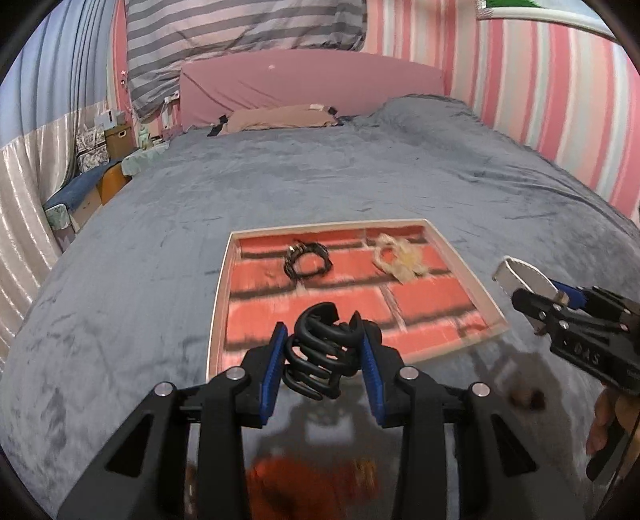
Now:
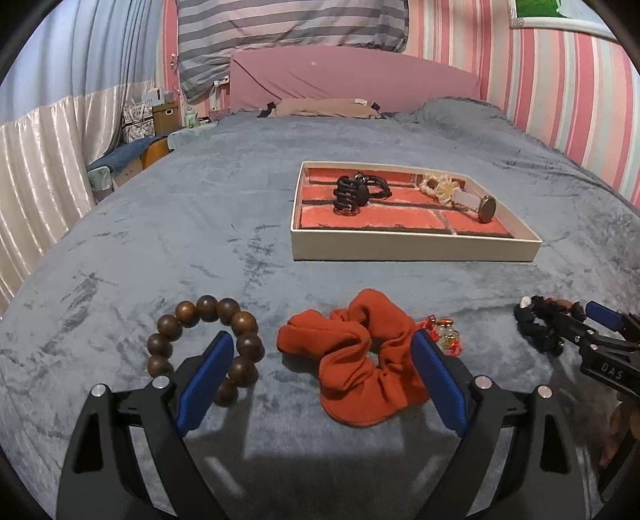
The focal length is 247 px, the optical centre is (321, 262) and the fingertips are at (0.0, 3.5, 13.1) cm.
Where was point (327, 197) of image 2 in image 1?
[257, 285]
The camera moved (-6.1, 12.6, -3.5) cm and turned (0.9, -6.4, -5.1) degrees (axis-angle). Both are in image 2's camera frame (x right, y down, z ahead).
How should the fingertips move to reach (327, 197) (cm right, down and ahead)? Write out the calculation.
In image 1: (257, 285)
Lens distortion: small
With the camera's turn undone = (257, 285) rotated by (-0.9, 6.4, 5.1) degrees = (284, 284)
Shift in y = 284 - 197 = 87 px
Pixels from centre = 284 - 262 = 22 px
Depth = (focal length * move down - pixels from centre * move ahead) / shift = (247 * 12.6 - 22 * (-3.5)) / 87 = (3112.2 - (-77)) / 87 = 3189.2 / 87 = 36.7 cm
Right of the camera = (x - centre x) * depth / focal length = (327 - 321) * 36.7 / 247 = 0.9 cm
Down from the camera = (y - centre y) * depth / focal length = (197 - 262) * 36.7 / 247 = -9.7 cm
From the fingertips = (right, down, depth) - fingertips = (0.9, -9.7, 36.7) - (0.0, 3.5, 13.1) = (0.9, -13.2, 23.6) cm
Between the fingers? no
